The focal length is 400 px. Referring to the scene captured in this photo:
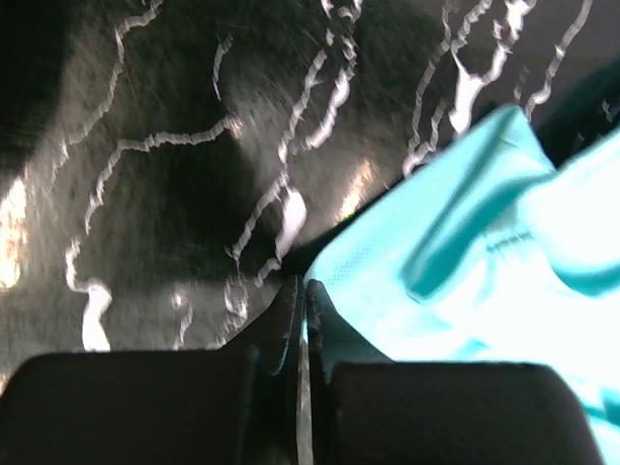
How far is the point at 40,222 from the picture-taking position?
0.115 m

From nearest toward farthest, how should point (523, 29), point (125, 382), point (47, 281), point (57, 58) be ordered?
point (125, 382) → point (57, 58) → point (47, 281) → point (523, 29)

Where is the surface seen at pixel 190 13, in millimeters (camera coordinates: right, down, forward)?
(-32, -59, 106)

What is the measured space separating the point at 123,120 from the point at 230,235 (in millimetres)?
49

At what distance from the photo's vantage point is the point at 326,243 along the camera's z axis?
153mm

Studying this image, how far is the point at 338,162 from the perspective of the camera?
14.0 cm

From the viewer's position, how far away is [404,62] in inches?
5.23

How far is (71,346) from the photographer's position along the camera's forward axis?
134 mm

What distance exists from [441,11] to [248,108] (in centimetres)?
7.2

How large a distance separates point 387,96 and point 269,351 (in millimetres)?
97

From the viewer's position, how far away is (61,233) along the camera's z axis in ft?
0.387

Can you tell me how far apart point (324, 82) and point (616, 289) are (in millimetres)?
166

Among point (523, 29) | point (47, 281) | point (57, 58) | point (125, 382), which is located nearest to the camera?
point (125, 382)

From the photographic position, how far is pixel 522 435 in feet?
0.096

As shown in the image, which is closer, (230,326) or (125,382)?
(125,382)

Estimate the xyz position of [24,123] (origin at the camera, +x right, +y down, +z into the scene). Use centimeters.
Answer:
(-7.5, -2.9, 10.4)

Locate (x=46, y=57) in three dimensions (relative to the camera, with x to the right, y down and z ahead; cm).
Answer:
(-6.7, -4.4, 9.9)

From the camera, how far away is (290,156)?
13.3 centimetres

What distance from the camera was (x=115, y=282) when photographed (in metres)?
0.130

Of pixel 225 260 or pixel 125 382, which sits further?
pixel 225 260

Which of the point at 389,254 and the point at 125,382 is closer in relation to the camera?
the point at 125,382

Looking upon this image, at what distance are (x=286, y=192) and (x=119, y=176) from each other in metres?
0.053

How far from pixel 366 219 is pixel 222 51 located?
0.078 meters
